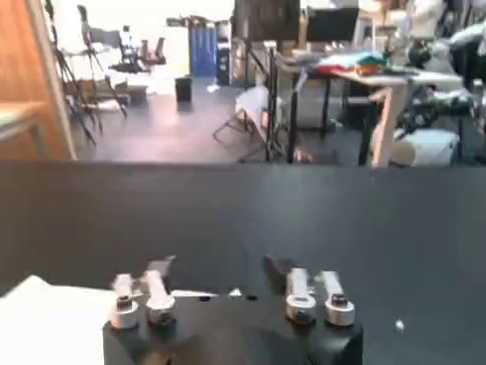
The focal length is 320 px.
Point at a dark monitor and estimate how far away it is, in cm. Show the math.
Position in the image: (332, 23)
Opposite edges: (307, 24), (355, 24)
Size in the image = 355 - 307 = 48 px
Real size: about 53.7 cm
Distance = focal length * real size / size in the image = 320 * 53.7 / 48 = 358.0 cm
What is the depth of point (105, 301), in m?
0.273
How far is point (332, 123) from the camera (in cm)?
382.4
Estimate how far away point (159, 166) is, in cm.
54.2
